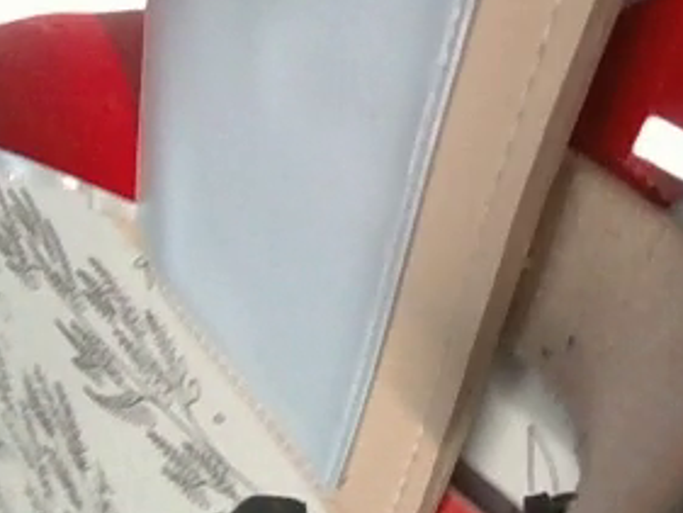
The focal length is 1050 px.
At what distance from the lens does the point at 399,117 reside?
0.095 meters

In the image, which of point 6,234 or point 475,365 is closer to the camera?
point 475,365

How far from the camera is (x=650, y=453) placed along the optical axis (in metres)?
0.084

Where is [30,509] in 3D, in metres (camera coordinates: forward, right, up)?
(0.266, -0.076, -0.062)

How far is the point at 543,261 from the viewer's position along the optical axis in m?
0.091

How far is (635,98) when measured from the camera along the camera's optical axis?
0.256ft

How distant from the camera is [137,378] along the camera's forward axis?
0.181 meters

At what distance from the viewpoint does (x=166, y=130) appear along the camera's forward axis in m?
0.131

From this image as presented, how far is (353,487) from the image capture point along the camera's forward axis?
126mm

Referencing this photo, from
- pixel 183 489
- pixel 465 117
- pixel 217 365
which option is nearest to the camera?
pixel 465 117

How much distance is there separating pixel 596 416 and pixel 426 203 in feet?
0.080

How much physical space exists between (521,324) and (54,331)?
130 mm

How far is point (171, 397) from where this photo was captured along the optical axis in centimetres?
17.2

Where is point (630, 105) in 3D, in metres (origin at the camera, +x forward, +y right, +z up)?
(0.078, 0.022, 0.012)

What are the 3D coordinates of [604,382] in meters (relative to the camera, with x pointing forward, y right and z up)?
(0.090, 0.023, -0.011)

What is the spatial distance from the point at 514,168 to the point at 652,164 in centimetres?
1.2

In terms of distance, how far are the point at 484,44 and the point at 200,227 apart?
5.9 cm

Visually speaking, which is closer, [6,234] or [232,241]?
[232,241]

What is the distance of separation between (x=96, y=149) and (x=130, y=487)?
82mm

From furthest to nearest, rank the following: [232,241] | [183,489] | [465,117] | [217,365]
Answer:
[183,489]
[217,365]
[232,241]
[465,117]

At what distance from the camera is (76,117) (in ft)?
0.464
